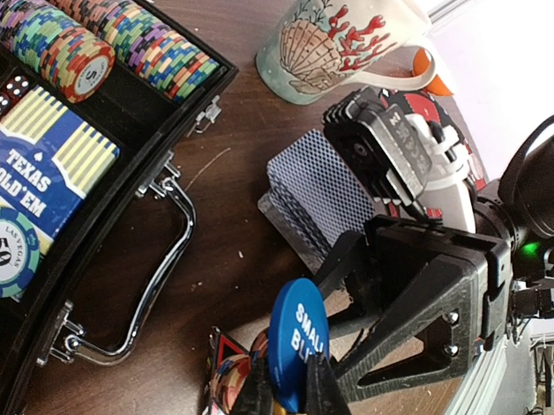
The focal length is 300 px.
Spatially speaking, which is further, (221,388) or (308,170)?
(308,170)

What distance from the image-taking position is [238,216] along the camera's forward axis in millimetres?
199

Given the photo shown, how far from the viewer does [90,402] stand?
11.2cm

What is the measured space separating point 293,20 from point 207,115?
0.358 ft

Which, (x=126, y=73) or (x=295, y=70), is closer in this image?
(x=126, y=73)

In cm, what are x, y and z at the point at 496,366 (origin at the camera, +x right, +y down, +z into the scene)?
(40.8, 29.6, 39.2)

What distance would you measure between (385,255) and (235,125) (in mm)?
143

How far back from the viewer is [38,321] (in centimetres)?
8.8

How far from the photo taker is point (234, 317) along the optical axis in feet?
0.575

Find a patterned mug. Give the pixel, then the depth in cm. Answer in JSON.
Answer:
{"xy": [336, 37], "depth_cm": 18.8}

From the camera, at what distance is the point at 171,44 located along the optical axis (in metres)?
0.154

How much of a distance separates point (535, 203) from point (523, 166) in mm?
26

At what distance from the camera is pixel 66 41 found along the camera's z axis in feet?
0.381

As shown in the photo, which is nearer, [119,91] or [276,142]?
[119,91]

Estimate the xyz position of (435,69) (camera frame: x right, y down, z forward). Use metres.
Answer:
(0.136, -0.122, 0.214)

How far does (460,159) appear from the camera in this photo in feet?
0.388

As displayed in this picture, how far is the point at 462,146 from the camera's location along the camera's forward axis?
0.397 ft

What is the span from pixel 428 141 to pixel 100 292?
0.591 ft
